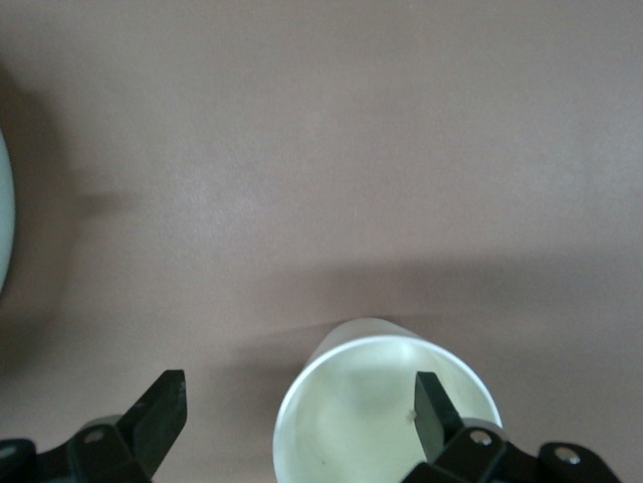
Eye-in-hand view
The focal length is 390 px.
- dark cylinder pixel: Not visible.
